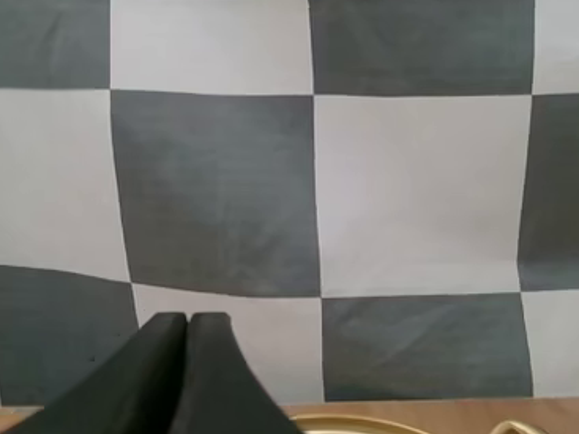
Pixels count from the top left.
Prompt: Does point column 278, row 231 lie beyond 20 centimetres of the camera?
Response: Yes.

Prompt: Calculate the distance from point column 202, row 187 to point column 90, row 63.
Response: 12.8 centimetres.

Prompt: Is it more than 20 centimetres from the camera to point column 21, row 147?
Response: Yes.

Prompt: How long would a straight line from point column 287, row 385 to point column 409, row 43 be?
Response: 27.8 centimetres.

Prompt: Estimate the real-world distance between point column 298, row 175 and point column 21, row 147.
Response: 22.6 centimetres.

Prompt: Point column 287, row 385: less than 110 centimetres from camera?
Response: Yes.

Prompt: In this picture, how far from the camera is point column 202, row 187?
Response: 47.1 centimetres.

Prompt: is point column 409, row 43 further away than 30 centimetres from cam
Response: Yes.

